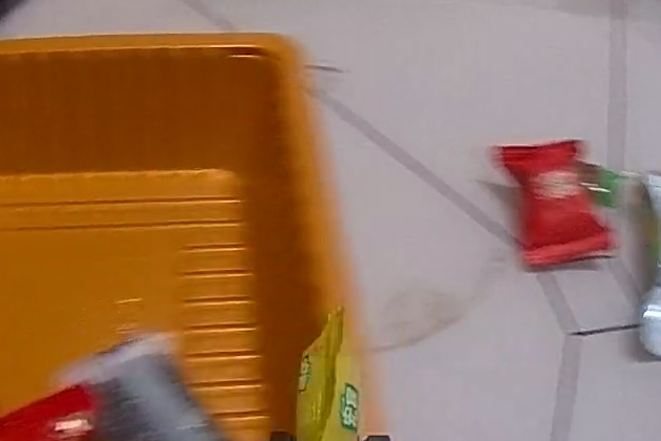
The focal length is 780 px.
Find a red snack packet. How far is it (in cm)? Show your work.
Pixel: (556, 206)
Opposite edges: (518, 210), (589, 190)
Size in the image = √((589 − 518)² + (210 − 190)²) = 74 px
Actual size ≈ 3.8 cm
Depth = focal length × actual size / size in the image = 780 × 3.8 / 74 = 40.1 cm
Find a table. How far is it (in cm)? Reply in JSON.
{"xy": [459, 68], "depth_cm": 49.9}
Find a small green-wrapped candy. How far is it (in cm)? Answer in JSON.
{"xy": [612, 185], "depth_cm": 41.8}
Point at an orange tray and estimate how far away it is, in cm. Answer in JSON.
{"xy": [8, 143], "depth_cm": 36.8}
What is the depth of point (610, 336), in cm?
36.3
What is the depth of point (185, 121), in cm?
38.1
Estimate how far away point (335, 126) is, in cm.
44.2
